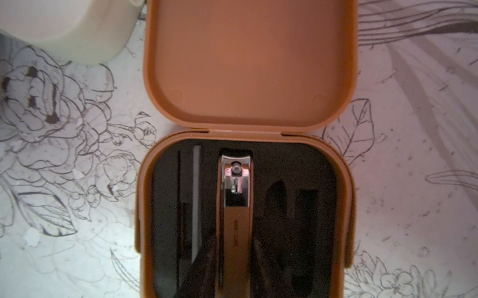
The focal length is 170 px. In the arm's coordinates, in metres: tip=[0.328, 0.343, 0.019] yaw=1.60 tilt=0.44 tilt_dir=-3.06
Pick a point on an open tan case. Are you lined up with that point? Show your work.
Open tan case: at (144, 219)
Going straight down, the gripper lands at: (236, 240)
Offset right in the image ≈ -0.050 m
Offset up in the image ≈ 0.012 m
Image right, in the arm's axes = (cos(yaw), sin(yaw)) = (cos(1.60), sin(1.60)) = (-0.029, 1.000)
Image up, in the arm's axes = (-sin(yaw), cos(yaw)) = (-1.000, -0.029)
Move = offset right * image right + offset up * image up = -0.050 * (-0.029, 1.000) + 0.012 * (-1.000, -0.029) = (-0.011, -0.050) m
Target = tip + move = (0.328, 0.343) + (-0.011, -0.050) = (0.317, 0.293) m
Length of the move = sqrt((-0.011)^2 + (-0.050)^2) = 0.051 m
Lined up (within 0.02 m)? 0.051 >= 0.02, so no
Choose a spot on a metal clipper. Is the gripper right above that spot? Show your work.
Metal clipper: at (235, 206)
Going straight down, the gripper lands at: (236, 240)
Offset right in the image ≈ 0.000 m
Offset up in the image ≈ 0.023 m
Image right, in the arm's axes = (cos(yaw), sin(yaw)) = (cos(1.60), sin(1.60)) = (-0.029, 1.000)
Image up, in the arm's axes = (-sin(yaw), cos(yaw)) = (-1.000, -0.029)
Move = offset right * image right + offset up * image up = 0.000 * (-0.029, 1.000) + 0.023 * (-1.000, -0.029) = (-0.023, -0.001) m
Target = tip + move = (0.328, 0.343) + (-0.023, -0.001) = (0.305, 0.342) m
Length of the move = sqrt((-0.023)^2 + (-0.001)^2) = 0.023 m
Lined up (within 0.02 m)? 0.023 >= 0.02, so no
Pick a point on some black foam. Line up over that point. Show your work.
Black foam: at (297, 165)
Going straight down, the gripper lands at: (236, 240)
Offset right in the image ≈ 0.033 m
Offset up in the image ≈ 0.040 m
Image right, in the arm's axes = (cos(yaw), sin(yaw)) = (cos(1.60), sin(1.60)) = (-0.029, 1.000)
Image up, in the arm's axes = (-sin(yaw), cos(yaw)) = (-1.000, -0.029)
Move = offset right * image right + offset up * image up = 0.033 * (-0.029, 1.000) + 0.040 * (-1.000, -0.029) = (-0.041, 0.032) m
Target = tip + move = (0.328, 0.343) + (-0.041, 0.032) = (0.287, 0.375) m
Length of the move = sqrt((-0.041)^2 + 0.032^2) = 0.052 m
Already lined up (within 0.02 m)? 0.052 >= 0.02, so no
